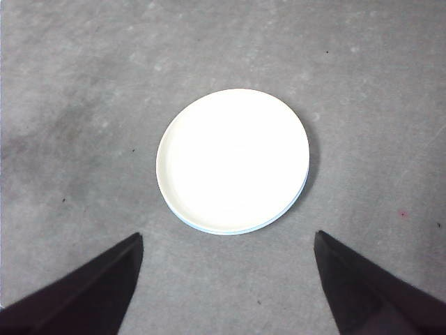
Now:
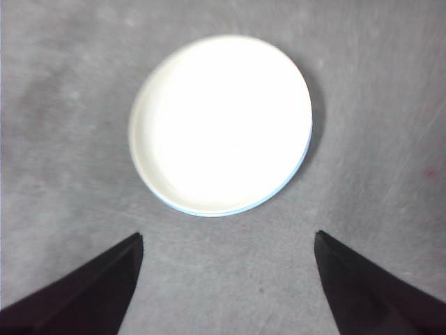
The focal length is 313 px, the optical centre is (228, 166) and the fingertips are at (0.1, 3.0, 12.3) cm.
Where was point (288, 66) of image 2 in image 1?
[290, 116]
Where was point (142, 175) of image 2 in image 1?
[162, 193]
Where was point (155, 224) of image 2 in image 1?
[170, 240]
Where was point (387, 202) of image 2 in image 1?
[367, 235]
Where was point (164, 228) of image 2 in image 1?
[177, 244]
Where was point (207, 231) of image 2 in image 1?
[215, 249]
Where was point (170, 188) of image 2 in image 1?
[185, 208]
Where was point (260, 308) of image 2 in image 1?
[257, 317]
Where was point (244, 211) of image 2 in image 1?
[248, 232]
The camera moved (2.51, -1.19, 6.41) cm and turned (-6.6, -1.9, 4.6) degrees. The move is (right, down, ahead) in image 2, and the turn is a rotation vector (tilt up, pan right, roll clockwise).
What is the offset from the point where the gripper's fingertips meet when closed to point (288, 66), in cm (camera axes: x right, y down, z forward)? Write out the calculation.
Match in image 1: (290, 116)
Lens distortion: small
Corrected for the turn = (290, 116) rotated by (6.6, 1.9, -4.6) degrees = (297, 72)
Shift in x = 297 - 288 = 9 px, too small to triangulate
Estimated depth ≈ 34.5 cm
Right of the camera = (x - centre x) · depth / focal length = (288 - 228) · 34.5 / 313 = 6.6 cm
Down from the camera = (y - centre y) · depth / focal length = (66 - 166) · 34.5 / 313 = -11.0 cm
From the fingertips = (right, down, depth) - fingertips = (6.6, -11.0, 34.5) - (0.1, 3.0, 12.3) = (6.5, -14.0, 22.2) cm
If I closed now, would that point be between the fingertips? no
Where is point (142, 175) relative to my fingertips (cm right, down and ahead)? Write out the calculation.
Match in image 1: (162, 193)
Lens distortion: small
Corrected for the turn = (162, 193) rotated by (6.6, 1.9, -4.6) degrees = (174, 162)
Shift in x = 174 - 142 = 32 px
Pixels from centre = 174 - 228 = -54 px
Depth = (focal length · move right - pixels from centre · move ahead) / shift = (313 · 2.51 - (-54) · 6.41) / 32 = (785.63 - (-346.14)) / 32 = 1131.77 / 32 = 35.4 cm
Right of the camera = (x - centre x) · depth / focal length = (142 - 228) · 35.4 / 313 = -9.7 cm
Down from the camera = (y - centre y) · depth / focal length = (175 - 166) · 35.4 / 313 = 1.0 cm
From the fingertips = (right, down, depth) - fingertips = (-9.7, 1.0, 35.4) - (0.1, 3.0, 12.3) = (-9.8, -2.0, 23.1) cm
If I closed now, would that point be between the fingertips? no
